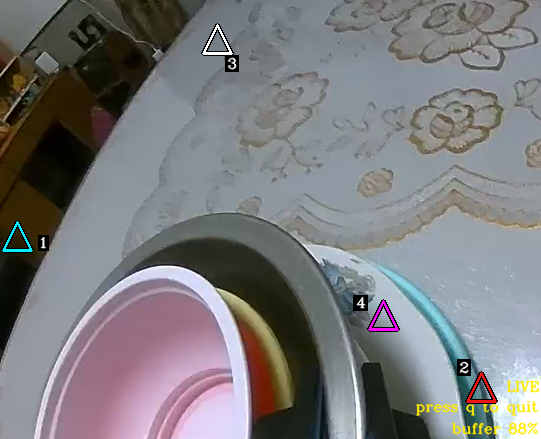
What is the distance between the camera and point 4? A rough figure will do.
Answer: 6 in.
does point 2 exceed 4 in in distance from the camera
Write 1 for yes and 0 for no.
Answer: 1
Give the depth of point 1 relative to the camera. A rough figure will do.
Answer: 95 in.
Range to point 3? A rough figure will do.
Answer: 23 in.
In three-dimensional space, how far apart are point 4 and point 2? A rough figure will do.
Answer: 2 in.
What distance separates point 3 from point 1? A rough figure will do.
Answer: 92 in.
